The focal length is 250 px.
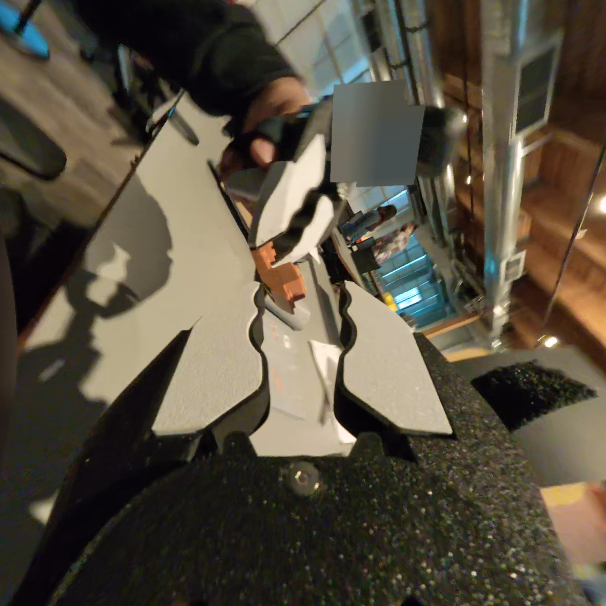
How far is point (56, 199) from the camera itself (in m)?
1.02

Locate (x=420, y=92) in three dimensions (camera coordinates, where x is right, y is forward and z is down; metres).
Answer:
(1.962, 4.254, -3.530)

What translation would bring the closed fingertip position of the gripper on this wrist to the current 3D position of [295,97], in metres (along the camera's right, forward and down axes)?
(-0.006, 0.067, -0.161)

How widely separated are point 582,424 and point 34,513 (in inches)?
33.95

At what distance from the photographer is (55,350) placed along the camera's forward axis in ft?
0.60

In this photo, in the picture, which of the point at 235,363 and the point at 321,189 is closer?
the point at 235,363

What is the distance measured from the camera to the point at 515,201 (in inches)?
125.32

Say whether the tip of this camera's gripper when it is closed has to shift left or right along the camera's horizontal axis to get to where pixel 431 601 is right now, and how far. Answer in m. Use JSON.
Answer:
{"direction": "right", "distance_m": 0.019}

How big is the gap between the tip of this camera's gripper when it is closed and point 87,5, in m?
0.35

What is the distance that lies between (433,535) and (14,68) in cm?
201.0

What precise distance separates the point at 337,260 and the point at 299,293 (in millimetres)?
3065

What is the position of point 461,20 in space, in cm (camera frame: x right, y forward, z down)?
(198.8, 319.4, -355.0)

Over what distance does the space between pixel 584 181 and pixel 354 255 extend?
2733 mm

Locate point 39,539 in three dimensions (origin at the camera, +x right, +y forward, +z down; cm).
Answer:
(-14.6, 14.1, 13.1)

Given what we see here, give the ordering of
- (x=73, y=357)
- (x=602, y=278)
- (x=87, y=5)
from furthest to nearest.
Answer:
(x=602, y=278) > (x=87, y=5) > (x=73, y=357)

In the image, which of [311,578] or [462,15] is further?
[462,15]

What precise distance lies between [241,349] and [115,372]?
0.630ft

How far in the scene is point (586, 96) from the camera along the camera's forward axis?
98.56 inches

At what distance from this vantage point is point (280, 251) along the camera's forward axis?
17.6 centimetres

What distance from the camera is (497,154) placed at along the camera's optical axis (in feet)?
9.07

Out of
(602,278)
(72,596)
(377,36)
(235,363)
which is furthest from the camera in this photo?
(377,36)

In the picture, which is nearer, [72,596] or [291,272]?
[72,596]

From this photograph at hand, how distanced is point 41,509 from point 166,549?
0.18m

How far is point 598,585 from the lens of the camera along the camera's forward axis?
3.81 meters

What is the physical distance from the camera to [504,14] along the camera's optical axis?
1.91 metres

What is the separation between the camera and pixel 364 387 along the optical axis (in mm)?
73

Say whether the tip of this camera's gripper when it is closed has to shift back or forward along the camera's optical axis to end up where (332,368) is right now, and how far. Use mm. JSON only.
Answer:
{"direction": "forward", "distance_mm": 458}
